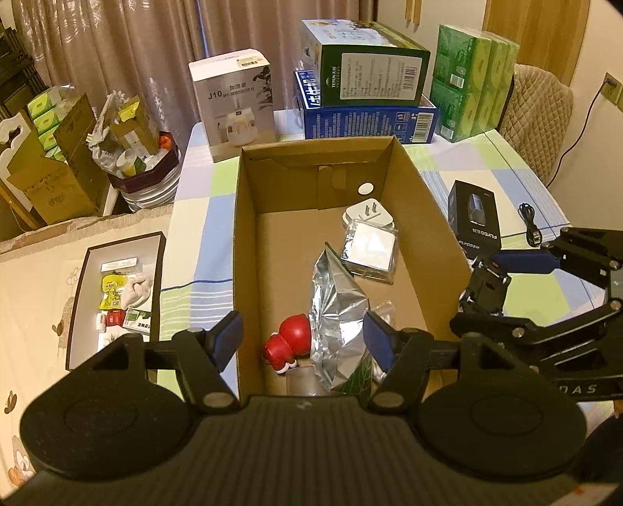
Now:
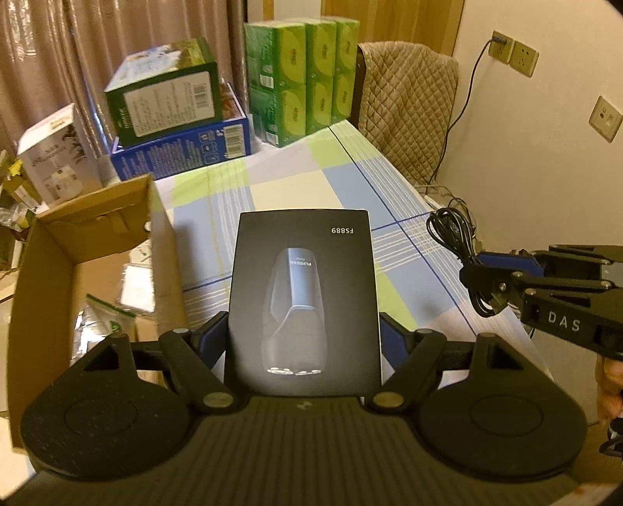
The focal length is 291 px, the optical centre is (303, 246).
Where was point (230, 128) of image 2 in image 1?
[424, 114]
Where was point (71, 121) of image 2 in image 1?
[266, 63]
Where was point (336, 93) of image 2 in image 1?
[495, 104]
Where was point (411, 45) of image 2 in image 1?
[545, 72]
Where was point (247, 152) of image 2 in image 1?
[428, 140]
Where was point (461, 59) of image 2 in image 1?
[576, 92]
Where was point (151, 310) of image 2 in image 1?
[386, 269]
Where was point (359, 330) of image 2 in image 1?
out of view
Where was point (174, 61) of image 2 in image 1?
[382, 38]
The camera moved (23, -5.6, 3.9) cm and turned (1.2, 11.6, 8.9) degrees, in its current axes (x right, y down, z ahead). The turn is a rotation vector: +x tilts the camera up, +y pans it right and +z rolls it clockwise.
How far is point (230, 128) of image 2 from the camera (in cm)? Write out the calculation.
Match in image 1: (424, 114)
Lens distortion: too large to triangulate
Depth by eye ≈ 50.9 cm
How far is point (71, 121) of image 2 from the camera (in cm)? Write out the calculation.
Match in image 1: (266, 63)
Lens distortion: too large to triangulate
Depth by eye ≈ 36.3 cm
